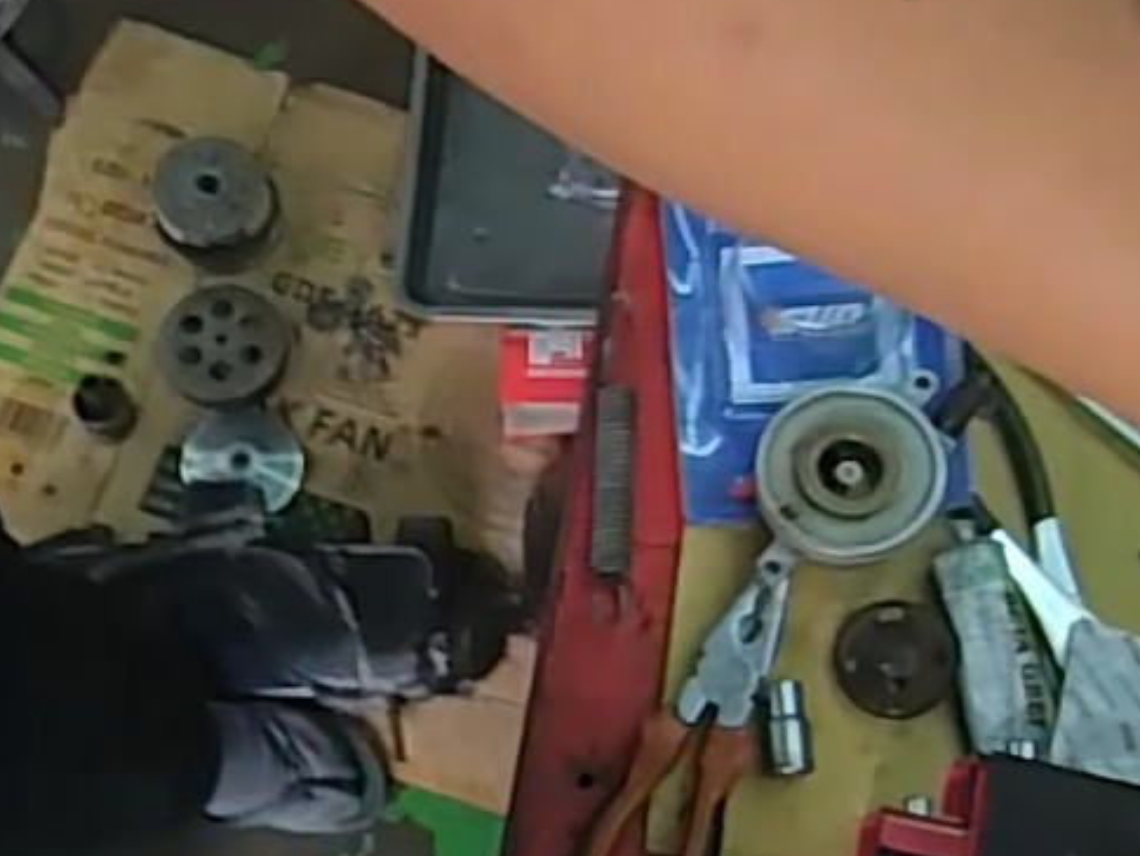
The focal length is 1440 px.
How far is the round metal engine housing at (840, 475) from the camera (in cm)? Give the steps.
Endpoints: (754, 474), (948, 474)
Actual size: about 8.3 cm
Apparent size = 948 - 754 = 194 px
Distance from the camera = focal length * actual size / apparent size = 1440 * 8.3 / 194 = 61.6 cm
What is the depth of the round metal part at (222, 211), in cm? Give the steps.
Endpoints: (214, 135), (214, 270)
Actual size: about 13.1 cm
Apparent size = 270 - 135 = 135 px
Distance from the camera = focal length * actual size / apparent size = 1440 * 13.1 / 135 = 139.7 cm
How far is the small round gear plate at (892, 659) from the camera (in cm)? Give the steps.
Endpoints: (830, 660), (955, 659)
Actual size: about 5.3 cm
Apparent size = sqrt((955 - 830)^2 + (660 - 659)^2) = 125 px
Distance from the camera = focal length * actual size / apparent size = 1440 * 5.3 / 125 = 61.1 cm
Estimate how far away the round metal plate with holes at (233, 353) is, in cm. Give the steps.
Endpoints: (156, 346), (292, 346)
Actual size: about 13.0 cm
Apparent size = 292 - 156 = 136 px
Distance from the camera = focal length * actual size / apparent size = 1440 * 13.0 / 136 = 137.6 cm
